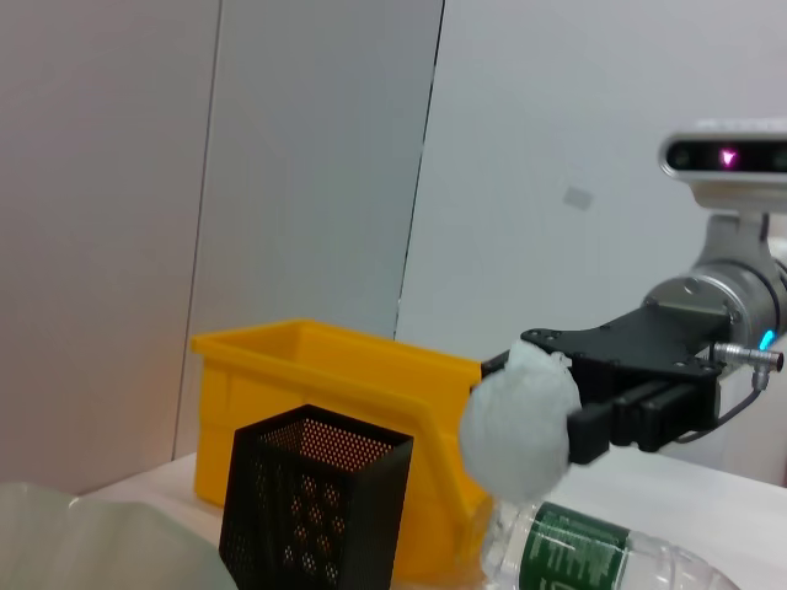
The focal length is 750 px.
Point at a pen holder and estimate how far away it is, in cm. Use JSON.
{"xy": [314, 504], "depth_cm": 36.0}
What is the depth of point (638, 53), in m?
0.841
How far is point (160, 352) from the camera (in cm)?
57.5
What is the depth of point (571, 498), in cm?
65.6
